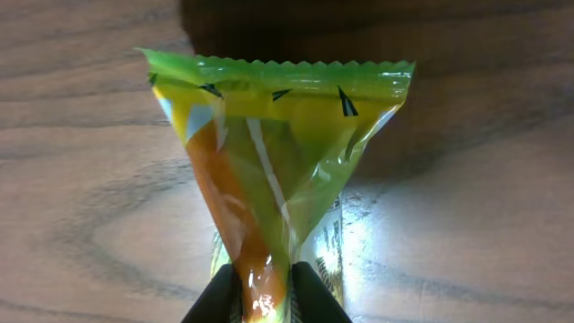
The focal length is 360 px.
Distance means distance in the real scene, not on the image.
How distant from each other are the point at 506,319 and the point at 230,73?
4.47 inches

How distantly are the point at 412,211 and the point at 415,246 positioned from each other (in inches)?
0.50

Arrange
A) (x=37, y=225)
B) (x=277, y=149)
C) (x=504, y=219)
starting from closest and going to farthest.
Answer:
(x=277, y=149) → (x=504, y=219) → (x=37, y=225)

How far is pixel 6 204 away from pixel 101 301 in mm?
53

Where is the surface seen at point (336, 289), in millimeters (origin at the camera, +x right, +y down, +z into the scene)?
(16, 42, 121)

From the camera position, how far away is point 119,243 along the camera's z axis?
128mm

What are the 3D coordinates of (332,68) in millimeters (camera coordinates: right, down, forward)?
(10, -20, 79)

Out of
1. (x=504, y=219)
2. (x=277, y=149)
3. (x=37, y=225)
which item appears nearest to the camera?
(x=277, y=149)

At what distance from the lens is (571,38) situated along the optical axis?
82 millimetres

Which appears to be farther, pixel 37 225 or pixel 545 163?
pixel 37 225

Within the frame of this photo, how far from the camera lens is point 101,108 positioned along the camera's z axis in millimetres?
105

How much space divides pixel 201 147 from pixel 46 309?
0.438ft

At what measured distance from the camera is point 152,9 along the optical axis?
0.09 m

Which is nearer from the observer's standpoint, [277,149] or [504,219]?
[277,149]

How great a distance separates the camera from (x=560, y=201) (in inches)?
3.90

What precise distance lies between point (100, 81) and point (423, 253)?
10.9 cm

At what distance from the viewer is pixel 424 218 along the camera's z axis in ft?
0.35

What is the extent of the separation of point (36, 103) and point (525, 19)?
135 mm

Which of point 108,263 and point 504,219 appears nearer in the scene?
point 504,219

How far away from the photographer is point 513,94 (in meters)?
0.09

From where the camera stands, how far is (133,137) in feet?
0.35

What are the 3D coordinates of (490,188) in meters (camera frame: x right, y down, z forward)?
(0.054, 0.007, 0.100)

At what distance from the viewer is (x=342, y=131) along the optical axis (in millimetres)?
79
